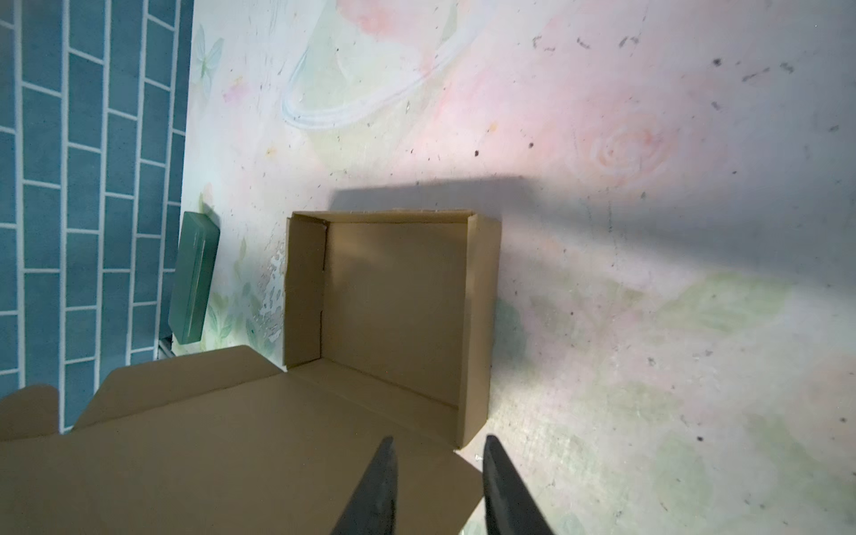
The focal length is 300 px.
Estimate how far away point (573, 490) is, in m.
0.20
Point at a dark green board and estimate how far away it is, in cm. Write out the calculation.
Location: (200, 232)
Edge pixels: (183, 343), (202, 214)
Apparent size = sqrt((202 - 183)^2 + (343 - 214)^2) = 130 px
True size ≈ 20.7 cm
Distance = focal length * true size / apparent size = 300 * 20.7 / 130 = 47.8 cm
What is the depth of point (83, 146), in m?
0.48
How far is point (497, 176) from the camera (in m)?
0.22
